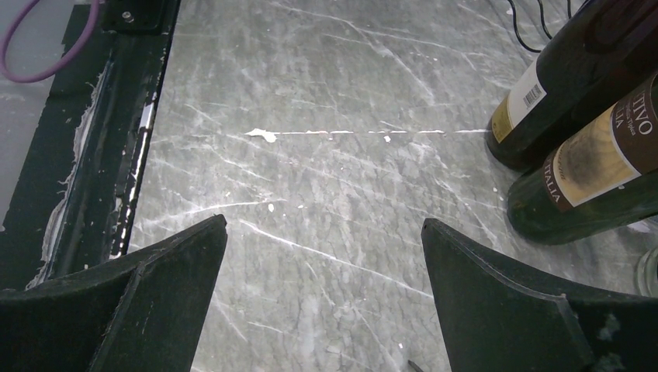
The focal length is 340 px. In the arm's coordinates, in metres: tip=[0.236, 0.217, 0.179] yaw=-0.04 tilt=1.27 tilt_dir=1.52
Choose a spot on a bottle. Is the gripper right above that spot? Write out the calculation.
Bottle: at (588, 194)
Going straight down, the gripper lands at: (325, 278)
Offset right in the picture ≈ 0.180 m
Offset up in the picture ≈ 0.042 m
Picture right, in the arm's axes = (cos(yaw), sin(yaw)) = (cos(-0.04), sin(-0.04)) = (0.999, -0.040)
Picture up, in the arm's axes = (-sin(yaw), cos(yaw)) = (0.040, 0.999)
Move = offset right × picture right + offset up × picture up = 0.180 × (0.999, -0.040) + 0.042 × (0.040, 0.999) = (0.181, 0.035) m
New position = tip + move = (0.236, 0.217) + (0.181, 0.035) = (0.417, 0.252) m
Distance to move = √(0.181² + 0.035²) = 0.184 m
Lined up (within 0.02 m)? 0.184 ≥ 0.02, so no
